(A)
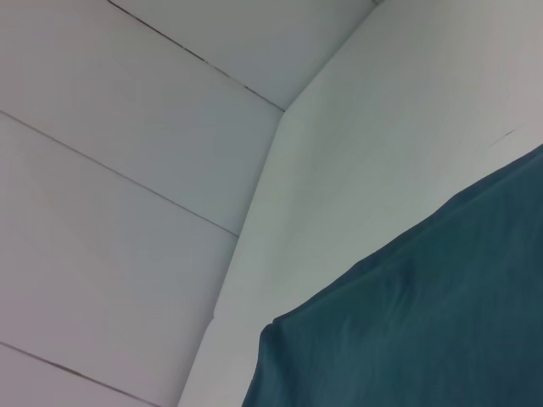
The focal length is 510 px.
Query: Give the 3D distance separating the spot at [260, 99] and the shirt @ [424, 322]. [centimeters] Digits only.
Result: 98.7
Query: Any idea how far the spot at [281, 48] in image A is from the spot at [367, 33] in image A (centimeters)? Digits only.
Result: 24.1
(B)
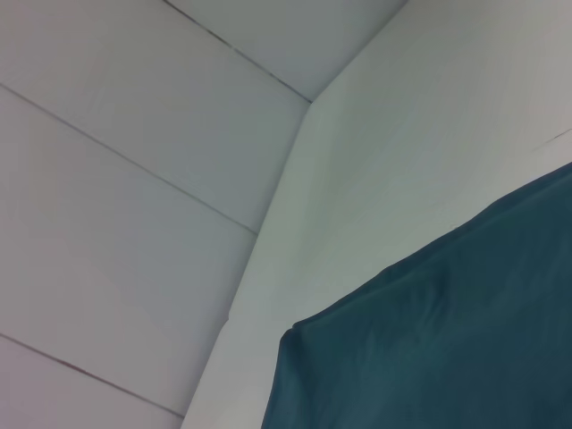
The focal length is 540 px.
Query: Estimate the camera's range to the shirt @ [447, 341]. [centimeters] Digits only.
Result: 43.3
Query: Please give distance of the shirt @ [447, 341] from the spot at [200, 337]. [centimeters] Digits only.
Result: 66.5
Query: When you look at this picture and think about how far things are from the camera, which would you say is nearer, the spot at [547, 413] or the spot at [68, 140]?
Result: spot at [547, 413]
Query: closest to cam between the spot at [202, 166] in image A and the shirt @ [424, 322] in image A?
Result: shirt @ [424, 322] in image A
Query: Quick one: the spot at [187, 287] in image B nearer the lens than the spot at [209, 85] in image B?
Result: Yes.
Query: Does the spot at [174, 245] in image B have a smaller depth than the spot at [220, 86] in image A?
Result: Yes.
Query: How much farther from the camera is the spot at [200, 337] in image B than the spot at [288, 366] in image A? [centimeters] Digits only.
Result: 44.5
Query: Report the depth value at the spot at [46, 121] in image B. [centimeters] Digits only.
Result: 99.9
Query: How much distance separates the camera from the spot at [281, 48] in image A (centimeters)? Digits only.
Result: 120.0
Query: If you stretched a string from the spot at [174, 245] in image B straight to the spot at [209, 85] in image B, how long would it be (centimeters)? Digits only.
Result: 38.3
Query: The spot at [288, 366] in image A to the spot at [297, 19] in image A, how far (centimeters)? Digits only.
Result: 80.9
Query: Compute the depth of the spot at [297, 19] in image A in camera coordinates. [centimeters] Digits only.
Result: 112.8
